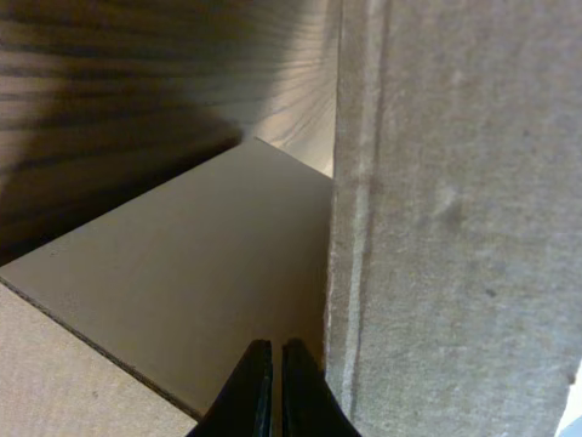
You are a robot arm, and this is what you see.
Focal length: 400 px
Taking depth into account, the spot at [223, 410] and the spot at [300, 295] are three inches apart.
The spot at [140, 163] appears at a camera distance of six inches.
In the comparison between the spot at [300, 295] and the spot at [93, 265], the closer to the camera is the spot at [93, 265].
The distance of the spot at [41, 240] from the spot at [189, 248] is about two inches.
